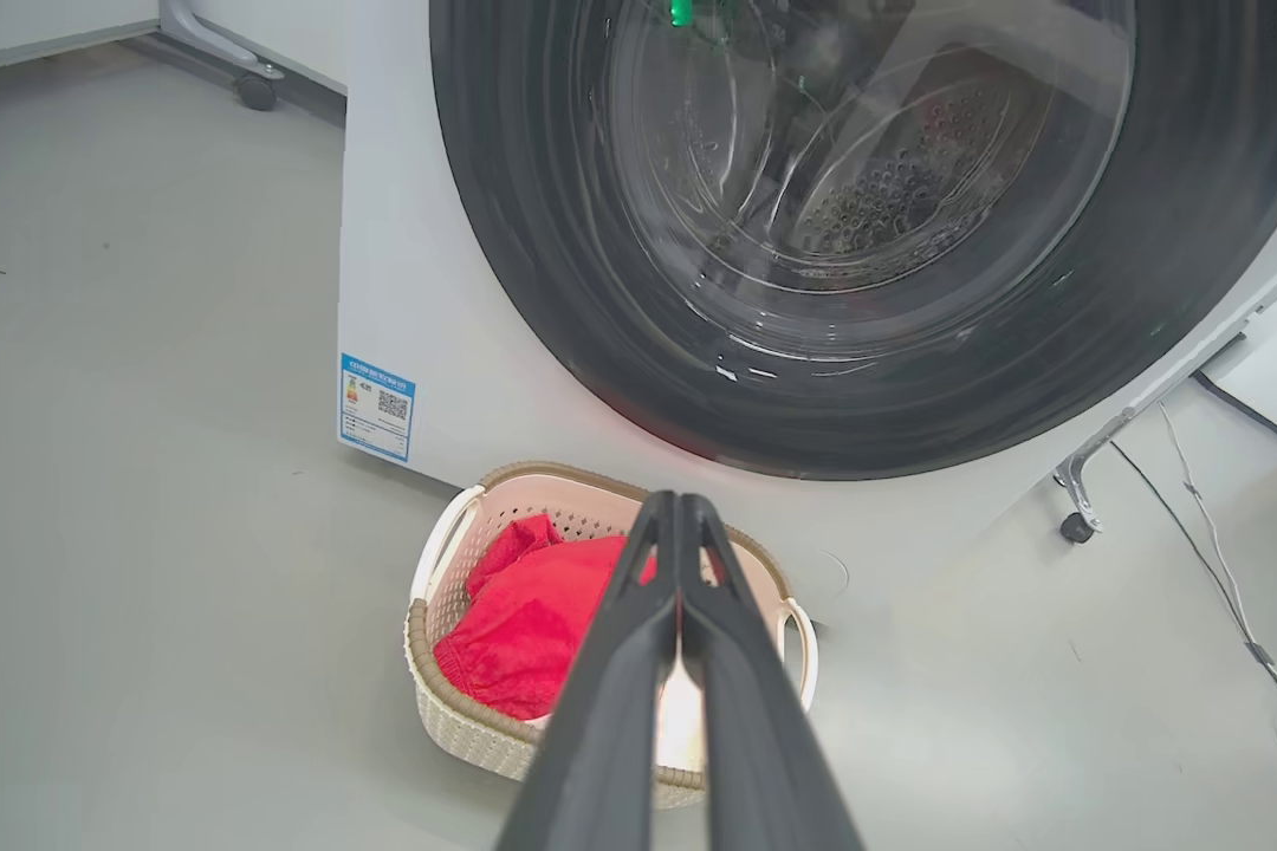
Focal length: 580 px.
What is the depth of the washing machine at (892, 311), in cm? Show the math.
True size ≈ 63.4 cm
Edge pixels: (339, 311), (1249, 311)
Apparent size = 1249 - 339 = 910 px
Distance = focal length · true size / apparent size = 580 · 63.4 / 910 = 40.4 cm
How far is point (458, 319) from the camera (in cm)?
44.0
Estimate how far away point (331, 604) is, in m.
0.446
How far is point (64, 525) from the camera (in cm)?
38.2
